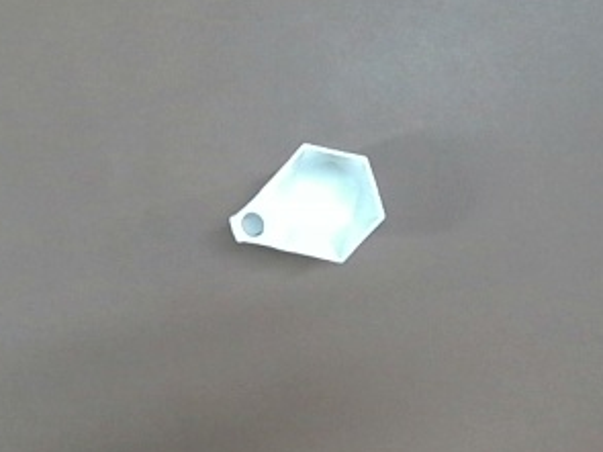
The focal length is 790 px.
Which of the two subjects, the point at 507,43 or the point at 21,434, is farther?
the point at 21,434

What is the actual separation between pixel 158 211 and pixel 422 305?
9.09 inches

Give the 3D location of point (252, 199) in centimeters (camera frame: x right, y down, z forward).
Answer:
(-3.9, -2.1, 65.2)

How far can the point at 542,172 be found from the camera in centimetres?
63.5

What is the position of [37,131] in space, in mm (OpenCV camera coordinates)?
(-214, -76, 656)

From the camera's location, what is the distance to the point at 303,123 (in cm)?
64.4

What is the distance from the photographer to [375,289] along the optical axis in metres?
0.653

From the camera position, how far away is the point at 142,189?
0.656m

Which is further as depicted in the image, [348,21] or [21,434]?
[21,434]

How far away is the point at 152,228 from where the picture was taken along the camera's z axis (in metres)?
0.659

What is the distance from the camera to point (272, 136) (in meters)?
0.646

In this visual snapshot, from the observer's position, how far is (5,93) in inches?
25.76

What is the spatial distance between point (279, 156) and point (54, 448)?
1.042ft

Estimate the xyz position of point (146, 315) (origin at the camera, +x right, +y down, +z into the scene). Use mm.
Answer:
(-129, 76, 666)

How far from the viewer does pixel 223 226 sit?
65.6 cm

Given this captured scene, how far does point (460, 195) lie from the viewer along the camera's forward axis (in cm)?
64.1

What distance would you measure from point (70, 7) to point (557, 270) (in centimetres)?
44.7

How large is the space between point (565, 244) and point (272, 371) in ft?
0.866

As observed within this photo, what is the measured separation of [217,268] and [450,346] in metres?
0.204

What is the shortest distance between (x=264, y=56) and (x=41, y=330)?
29.5cm
